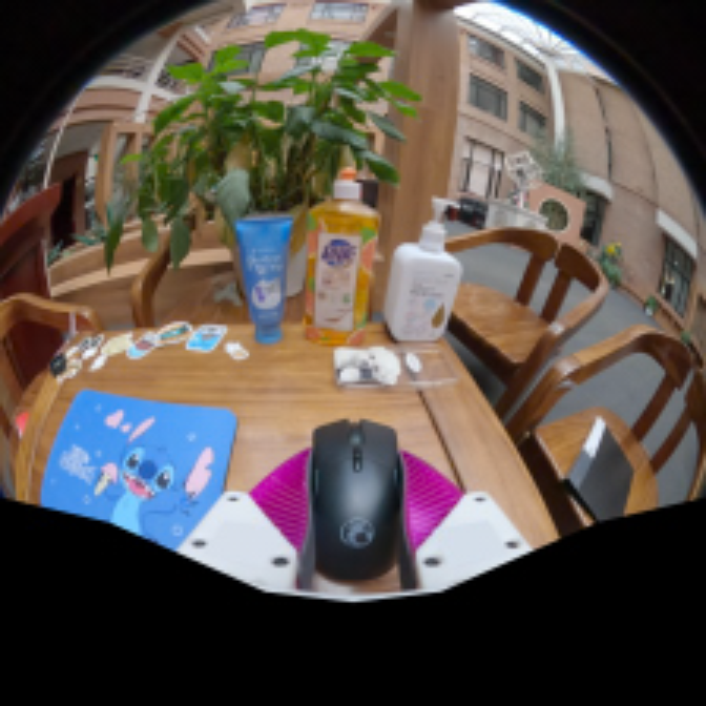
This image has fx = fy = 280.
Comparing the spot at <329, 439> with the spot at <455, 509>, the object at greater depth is the spot at <329, 439>.
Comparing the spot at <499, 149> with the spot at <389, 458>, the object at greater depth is the spot at <499, 149>.
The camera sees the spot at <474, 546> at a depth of 6.6 centimeters.
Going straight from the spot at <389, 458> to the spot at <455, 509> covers 5.5 centimeters.
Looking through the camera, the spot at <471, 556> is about 6.2 centimeters away.
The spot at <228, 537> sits 7.1 centimeters from the camera.
